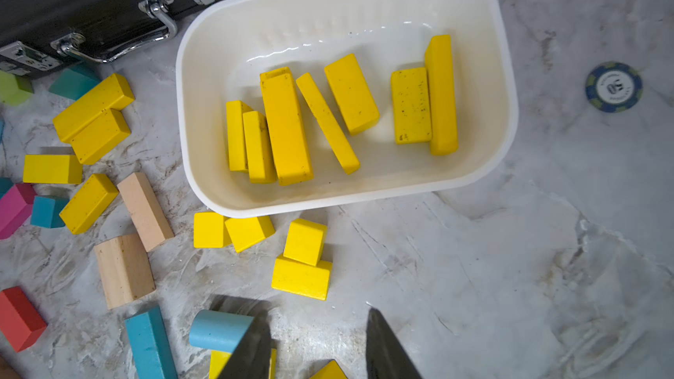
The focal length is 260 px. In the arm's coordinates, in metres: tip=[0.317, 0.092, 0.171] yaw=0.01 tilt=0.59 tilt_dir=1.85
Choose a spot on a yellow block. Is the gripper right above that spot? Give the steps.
Yellow block: at (333, 132)
Going straight down, the gripper lands at: (348, 251)
Error right in the image ~ -0.010 m
Error up in the image ~ 0.097 m
Image right, in the arm's axes = (cos(yaw), sin(yaw)) = (cos(0.01), sin(0.01)) = (1.000, 0.010)
Image up, in the arm's axes = (-sin(yaw), cos(yaw)) = (-0.010, 1.000)
Move = error right * image right + error up * image up = -0.010 * (1.000, 0.010) + 0.097 * (-0.010, 1.000) = (-0.011, 0.097) m
New position = tip + move = (0.317, 0.092) + (-0.011, 0.097) = (0.306, 0.189) m
Distance to move = sqrt((-0.011)**2 + 0.097**2) = 0.098 m
Lined up (within 0.02 m)? 0.098 >= 0.02, so no
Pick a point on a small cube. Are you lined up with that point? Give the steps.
Small cube: at (252, 230)
Going straight down, the gripper lands at: (348, 251)
Error right in the image ~ -0.082 m
Error up in the image ~ 0.019 m
Image right, in the arm's axes = (cos(yaw), sin(yaw)) = (cos(0.01), sin(0.01)) = (1.000, 0.010)
Image up, in the arm's axes = (-sin(yaw), cos(yaw)) = (-0.010, 1.000)
Move = error right * image right + error up * image up = -0.082 * (1.000, 0.010) + 0.019 * (-0.010, 1.000) = (-0.082, 0.018) m
New position = tip + move = (0.317, 0.092) + (-0.082, 0.018) = (0.235, 0.110) m
Distance to move = sqrt((-0.082)**2 + 0.018**2) = 0.084 m
Lined up (within 0.02 m)? 0.084 >= 0.02, so no
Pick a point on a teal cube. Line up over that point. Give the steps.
Teal cube: at (48, 206)
Going straight down, the gripper lands at: (348, 251)
Error right in the image ~ -0.321 m
Error up in the image ~ 0.036 m
Image right, in the arm's axes = (cos(yaw), sin(yaw)) = (cos(0.01), sin(0.01)) = (1.000, 0.010)
Image up, in the arm's axes = (-sin(yaw), cos(yaw)) = (-0.010, 1.000)
Move = error right * image right + error up * image up = -0.321 * (1.000, 0.010) + 0.036 * (-0.010, 1.000) = (-0.321, 0.033) m
New position = tip + move = (0.317, 0.092) + (-0.321, 0.033) = (-0.004, 0.125) m
Distance to move = sqrt((-0.321)**2 + 0.033**2) = 0.323 m
Lined up before the move (within 0.02 m)? 0.323 >= 0.02, so no
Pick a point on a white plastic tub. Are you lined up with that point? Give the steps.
White plastic tub: at (372, 8)
Going straight down, the gripper lands at: (348, 251)
Error right in the image ~ 0.024 m
Error up in the image ~ 0.199 m
Image right, in the arm's axes = (cos(yaw), sin(yaw)) = (cos(0.01), sin(0.01)) = (1.000, 0.010)
Image up, in the arm's axes = (-sin(yaw), cos(yaw)) = (-0.010, 1.000)
Move = error right * image right + error up * image up = 0.024 * (1.000, 0.010) + 0.199 * (-0.010, 1.000) = (0.022, 0.199) m
New position = tip + move = (0.317, 0.092) + (0.022, 0.199) = (0.339, 0.291) m
Distance to move = sqrt(0.022**2 + 0.199**2) = 0.200 m
Lined up (within 0.02 m)? 0.200 >= 0.02, so no
